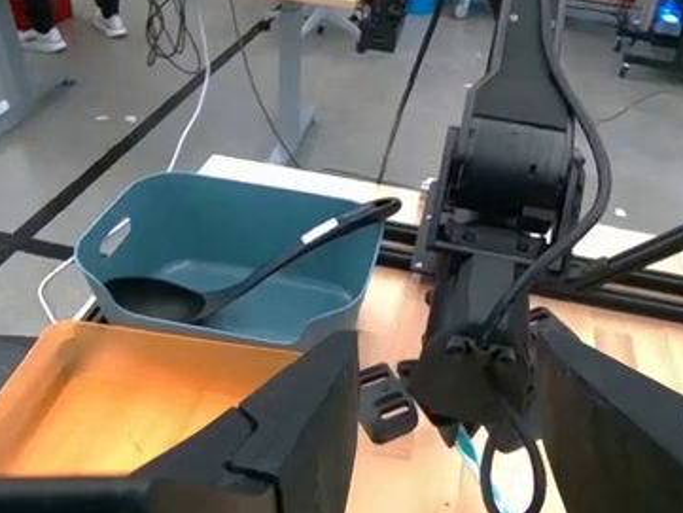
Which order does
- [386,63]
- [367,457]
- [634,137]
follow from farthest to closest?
[386,63]
[634,137]
[367,457]

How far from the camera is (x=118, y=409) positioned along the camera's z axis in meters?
0.587

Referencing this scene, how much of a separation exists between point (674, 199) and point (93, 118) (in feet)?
8.603

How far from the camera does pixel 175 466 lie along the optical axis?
6.4 centimetres

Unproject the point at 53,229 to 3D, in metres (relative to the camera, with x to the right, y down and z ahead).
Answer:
(-0.995, -0.092, 2.216)

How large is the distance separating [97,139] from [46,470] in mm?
2424

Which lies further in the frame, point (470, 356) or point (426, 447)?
point (426, 447)

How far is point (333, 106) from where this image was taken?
3.072 metres

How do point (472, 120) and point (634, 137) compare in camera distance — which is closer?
point (472, 120)

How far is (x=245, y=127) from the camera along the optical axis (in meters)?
2.862

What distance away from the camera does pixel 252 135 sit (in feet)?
9.203

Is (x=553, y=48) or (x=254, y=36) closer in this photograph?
(x=553, y=48)

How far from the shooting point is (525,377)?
31.5 centimetres

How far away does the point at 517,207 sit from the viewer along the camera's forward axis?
0.339m

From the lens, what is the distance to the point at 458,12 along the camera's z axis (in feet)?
14.333

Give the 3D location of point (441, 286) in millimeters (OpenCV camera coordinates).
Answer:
(58, 17, 346)

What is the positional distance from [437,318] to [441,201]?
0.230ft

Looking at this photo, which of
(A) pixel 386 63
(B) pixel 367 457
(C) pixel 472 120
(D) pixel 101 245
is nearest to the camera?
(C) pixel 472 120

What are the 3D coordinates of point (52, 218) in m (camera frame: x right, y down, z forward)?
(-1.024, -0.135, 2.265)

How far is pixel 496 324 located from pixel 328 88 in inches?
121.20

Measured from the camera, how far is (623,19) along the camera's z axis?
379.8 cm

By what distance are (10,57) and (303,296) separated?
2.562 m

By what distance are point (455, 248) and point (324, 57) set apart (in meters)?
3.377
